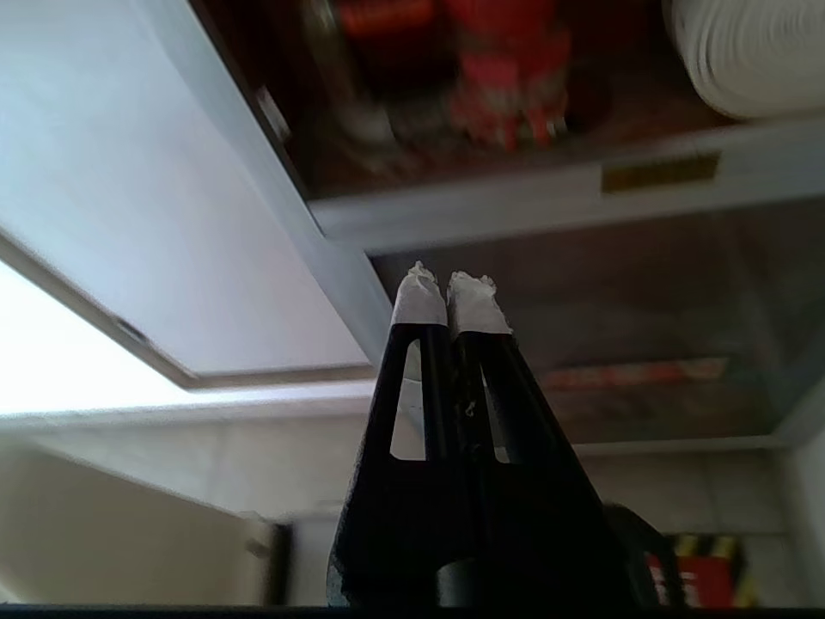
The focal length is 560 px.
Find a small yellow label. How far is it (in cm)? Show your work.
Pixel: (691, 168)
Edges: (602, 181), (717, 166)
Span in the image = sqrt((717 - 602)**2 + (181 - 166)**2) = 116 px
True span ~ 9.4 cm
Depth = focal length * true span / span in the image = 560 * 9.4 / 116 = 45.4 cm
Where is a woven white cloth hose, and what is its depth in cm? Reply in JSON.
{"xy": [786, 57], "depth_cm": 41.9}
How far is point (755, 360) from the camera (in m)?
0.76
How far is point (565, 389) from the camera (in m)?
0.87
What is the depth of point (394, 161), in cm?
54.4
